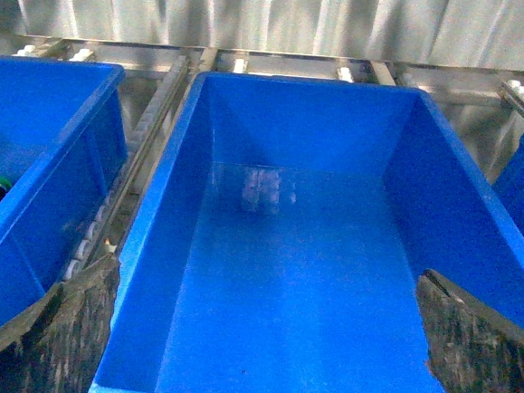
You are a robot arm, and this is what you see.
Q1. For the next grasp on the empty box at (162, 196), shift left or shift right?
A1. left

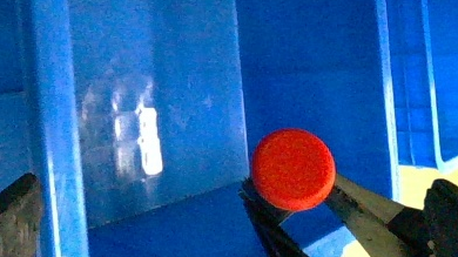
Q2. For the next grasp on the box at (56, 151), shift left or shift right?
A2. left

